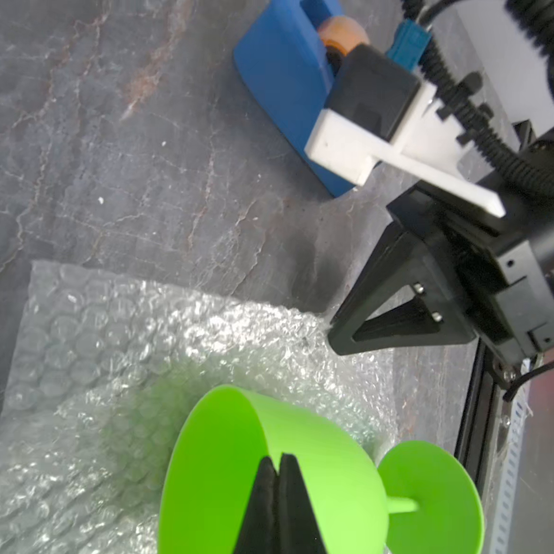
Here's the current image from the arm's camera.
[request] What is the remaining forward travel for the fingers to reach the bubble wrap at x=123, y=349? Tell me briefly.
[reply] About 6.2 cm along the axis.
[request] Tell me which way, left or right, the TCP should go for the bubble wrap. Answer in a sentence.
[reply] Pretty sure it's left.
